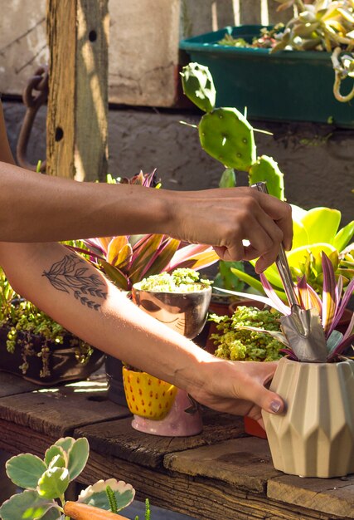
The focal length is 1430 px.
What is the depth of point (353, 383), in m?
1.77
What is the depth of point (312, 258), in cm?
209.3
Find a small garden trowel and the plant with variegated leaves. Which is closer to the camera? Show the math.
Small garden trowel: pixel (298, 318), depth ≈ 174.6 cm
Plant with variegated leaves: pixel (144, 252), depth ≈ 214.0 cm
Compare the depths: 174.6 < 214.0
Closer: small garden trowel
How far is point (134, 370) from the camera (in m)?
2.01
